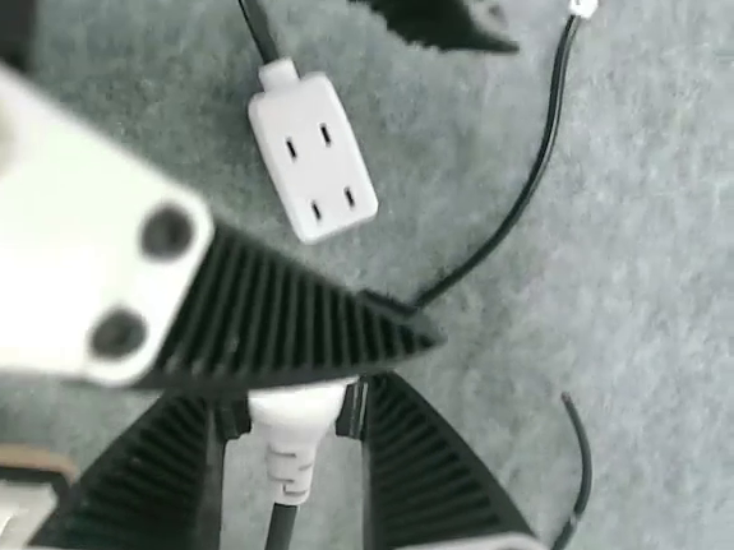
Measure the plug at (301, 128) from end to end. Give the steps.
Real size ≈ 5.9 cm
Edge pixels: (274, 61), (342, 230)
Size in pixels = sqrt((342 - 274)^2 + (230 - 61)^2) = 182 px
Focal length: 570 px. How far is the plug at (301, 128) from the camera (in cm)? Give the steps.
Depth = focal length * real size / size in pixels = 570 * 5.9 / 182 = 18.5 cm
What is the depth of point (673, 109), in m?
0.234
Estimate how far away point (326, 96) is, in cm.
18.8
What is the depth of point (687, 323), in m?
0.260
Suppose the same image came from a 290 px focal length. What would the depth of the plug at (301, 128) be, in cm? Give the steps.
Depth = focal length * real size / size in pixels = 290 * 5.9 / 182 = 9.4 cm
